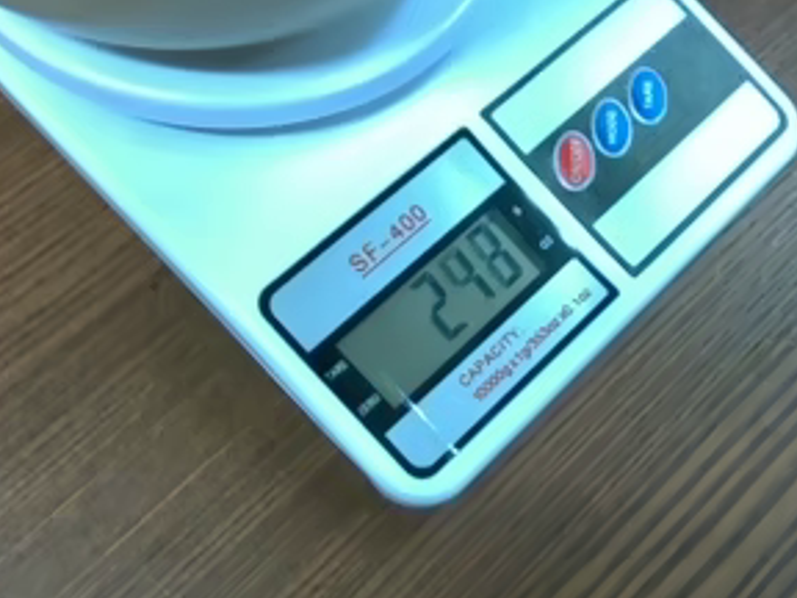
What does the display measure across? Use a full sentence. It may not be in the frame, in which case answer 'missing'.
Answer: The display is approximately 2.1 centimeters in width.
